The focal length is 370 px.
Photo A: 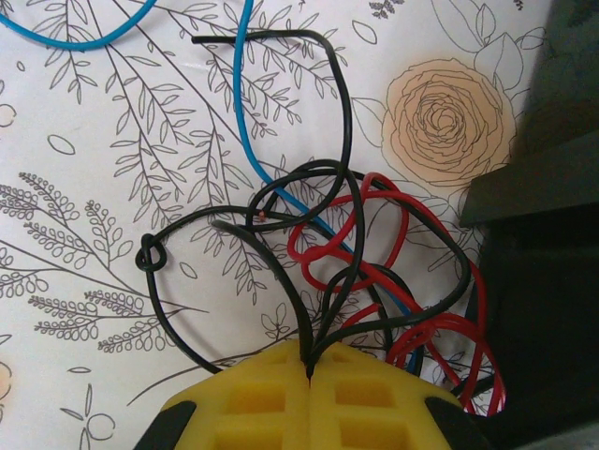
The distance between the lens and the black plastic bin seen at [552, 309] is 7.4 cm.
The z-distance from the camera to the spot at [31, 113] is 9.6 cm.
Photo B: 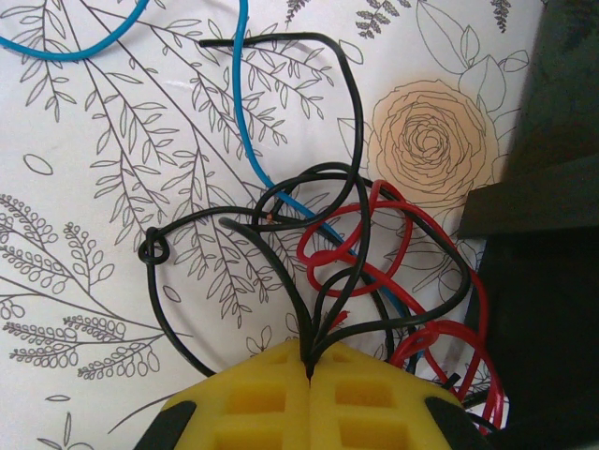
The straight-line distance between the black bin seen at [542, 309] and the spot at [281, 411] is 6.1 cm.
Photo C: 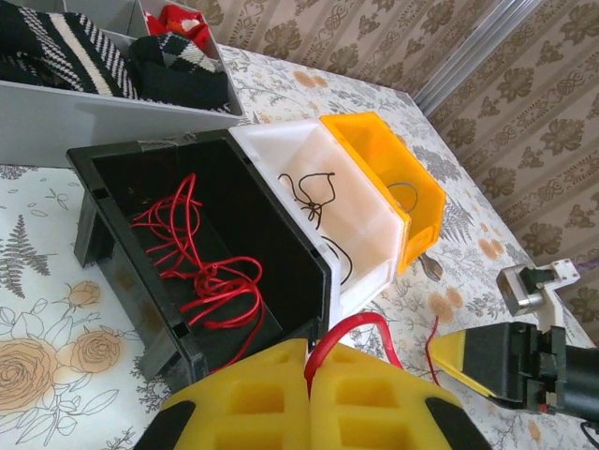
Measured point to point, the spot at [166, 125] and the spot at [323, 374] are 26.0 cm apart.
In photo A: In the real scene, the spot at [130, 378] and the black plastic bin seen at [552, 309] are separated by 9.9 cm, point to point.
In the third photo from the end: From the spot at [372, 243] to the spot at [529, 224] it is 3.8 cm.
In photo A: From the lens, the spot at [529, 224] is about 8.3 cm away.
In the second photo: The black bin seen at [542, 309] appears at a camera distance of 8.0 cm.
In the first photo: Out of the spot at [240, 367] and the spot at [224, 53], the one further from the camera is the spot at [224, 53].
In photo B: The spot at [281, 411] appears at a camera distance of 6.3 cm.
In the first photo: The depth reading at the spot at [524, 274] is 8.3 cm.
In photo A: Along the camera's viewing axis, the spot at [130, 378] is 9.2 cm out.
